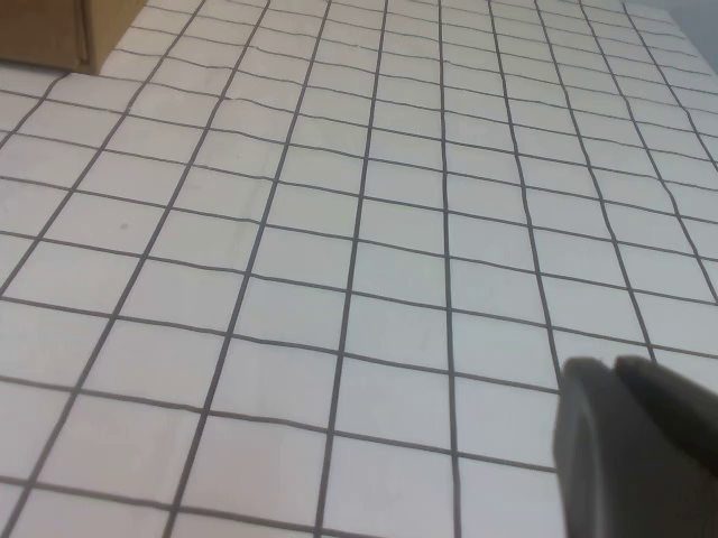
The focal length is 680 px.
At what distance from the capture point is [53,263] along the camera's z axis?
29.9 centimetres

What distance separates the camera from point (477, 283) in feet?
1.09

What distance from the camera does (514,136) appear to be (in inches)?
17.66

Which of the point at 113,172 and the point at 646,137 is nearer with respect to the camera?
the point at 113,172

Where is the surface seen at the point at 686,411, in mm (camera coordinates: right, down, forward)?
(47, 19, 95)

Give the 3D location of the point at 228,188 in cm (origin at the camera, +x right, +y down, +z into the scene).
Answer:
(-6.4, -4.7, 35.9)

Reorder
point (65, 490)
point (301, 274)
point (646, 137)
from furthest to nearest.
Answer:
point (646, 137), point (301, 274), point (65, 490)

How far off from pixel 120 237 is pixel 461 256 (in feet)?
0.55

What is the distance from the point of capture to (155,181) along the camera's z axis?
1.164ft

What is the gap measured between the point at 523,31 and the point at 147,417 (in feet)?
1.60

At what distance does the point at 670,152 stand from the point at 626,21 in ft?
0.81

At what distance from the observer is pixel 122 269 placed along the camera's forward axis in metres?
0.30

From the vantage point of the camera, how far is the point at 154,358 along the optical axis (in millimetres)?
269

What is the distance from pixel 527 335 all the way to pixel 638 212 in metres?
0.14

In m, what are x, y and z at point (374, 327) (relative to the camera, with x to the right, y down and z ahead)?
(0.011, 0.023, 0.299)

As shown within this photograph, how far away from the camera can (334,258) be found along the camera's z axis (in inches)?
12.98

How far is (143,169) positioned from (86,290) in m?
0.09

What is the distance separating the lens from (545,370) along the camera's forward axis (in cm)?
29.5

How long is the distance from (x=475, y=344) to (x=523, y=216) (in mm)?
110

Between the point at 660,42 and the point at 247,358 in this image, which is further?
the point at 660,42

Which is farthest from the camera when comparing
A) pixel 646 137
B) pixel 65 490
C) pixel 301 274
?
pixel 646 137

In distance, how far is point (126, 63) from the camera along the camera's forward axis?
1.457ft

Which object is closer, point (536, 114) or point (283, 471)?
point (283, 471)
